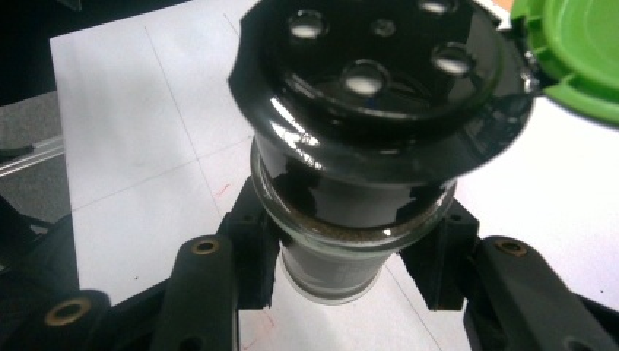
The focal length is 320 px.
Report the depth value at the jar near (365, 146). Approximately 41 mm.
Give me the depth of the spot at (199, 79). Roughly 332 mm from the viewpoint.
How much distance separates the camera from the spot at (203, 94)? That's 320 mm.
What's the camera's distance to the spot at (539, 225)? It's about 234 mm away.
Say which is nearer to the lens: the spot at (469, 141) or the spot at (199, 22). Closer: the spot at (469, 141)
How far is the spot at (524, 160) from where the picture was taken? 265 mm or so.
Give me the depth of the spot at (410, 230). Close to 64 mm.
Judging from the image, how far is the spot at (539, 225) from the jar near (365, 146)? Best guess: 256 mm.
